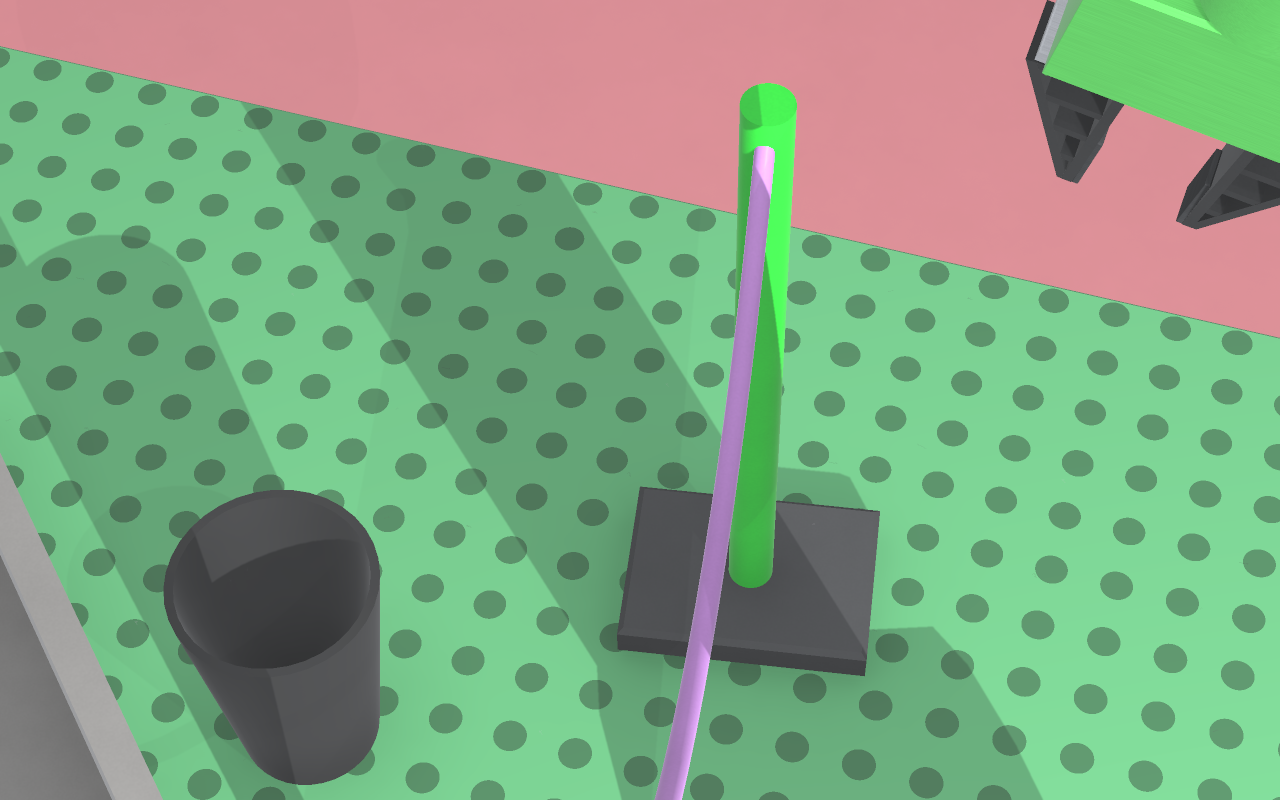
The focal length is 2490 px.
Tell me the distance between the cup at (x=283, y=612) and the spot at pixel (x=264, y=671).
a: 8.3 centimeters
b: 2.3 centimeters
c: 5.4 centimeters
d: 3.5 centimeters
a
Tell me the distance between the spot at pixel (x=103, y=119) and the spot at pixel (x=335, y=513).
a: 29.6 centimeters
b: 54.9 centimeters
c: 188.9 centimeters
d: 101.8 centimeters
a
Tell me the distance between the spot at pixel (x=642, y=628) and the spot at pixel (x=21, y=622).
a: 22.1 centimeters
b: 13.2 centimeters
a
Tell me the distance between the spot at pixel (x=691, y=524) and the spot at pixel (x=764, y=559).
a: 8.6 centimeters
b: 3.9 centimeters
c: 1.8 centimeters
b
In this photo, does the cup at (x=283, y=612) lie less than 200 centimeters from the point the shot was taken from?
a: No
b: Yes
b
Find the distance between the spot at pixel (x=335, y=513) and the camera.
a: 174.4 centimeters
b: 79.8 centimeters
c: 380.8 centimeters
b
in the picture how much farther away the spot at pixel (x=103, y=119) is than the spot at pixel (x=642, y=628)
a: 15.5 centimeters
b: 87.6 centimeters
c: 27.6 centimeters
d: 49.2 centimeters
a
